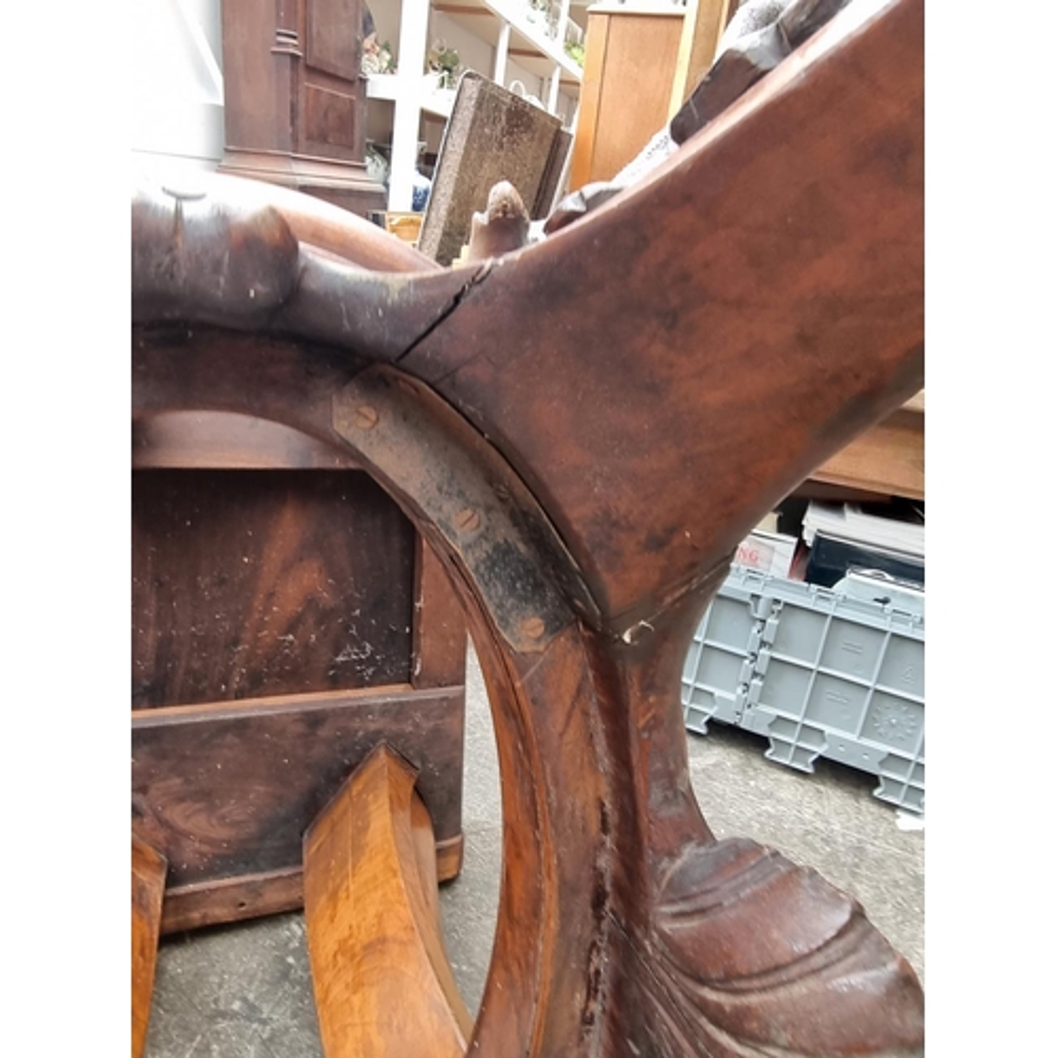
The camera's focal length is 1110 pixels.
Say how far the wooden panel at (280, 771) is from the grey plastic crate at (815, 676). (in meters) Approximately 0.77 m.
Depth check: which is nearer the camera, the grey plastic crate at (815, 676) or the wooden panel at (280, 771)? the wooden panel
